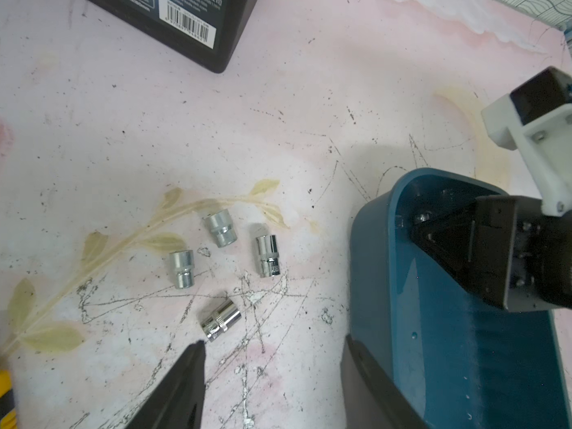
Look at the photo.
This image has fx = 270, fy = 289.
Compute the distance along the gripper's forward axis from the finger tips to the metallic glint at pixel (420, 218).
1. 11.1 centimetres
2. 16.4 centimetres
3. 5.0 centimetres
4. 7.5 centimetres
2.
gripper to the metallic glint at pixel (420, 218): go left or go right?
1. left
2. right
2.
